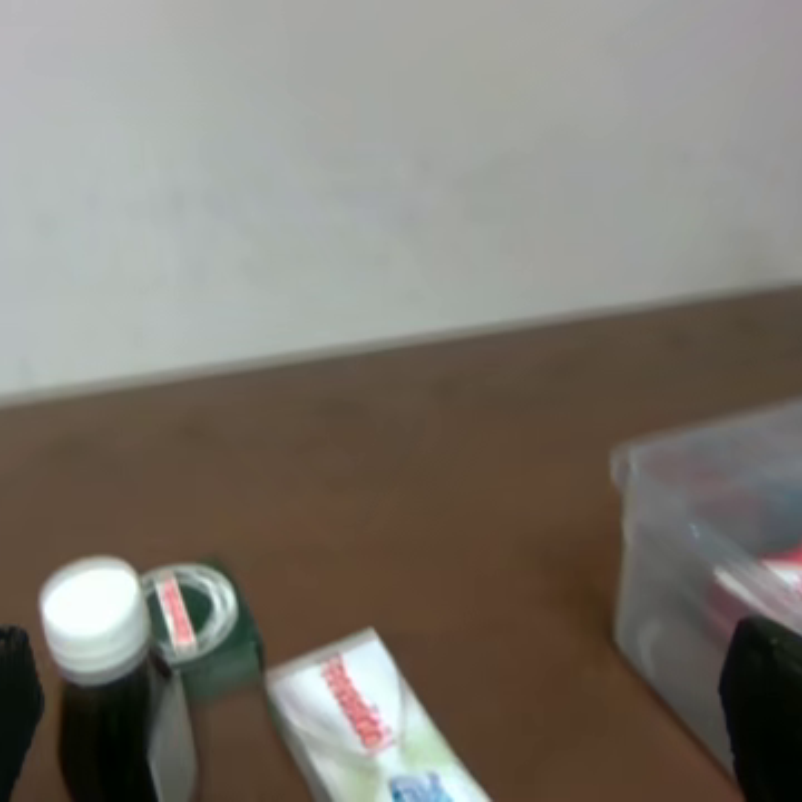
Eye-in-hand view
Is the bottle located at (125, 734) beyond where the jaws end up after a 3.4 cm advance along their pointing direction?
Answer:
Yes.
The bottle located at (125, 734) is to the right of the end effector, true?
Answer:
No.
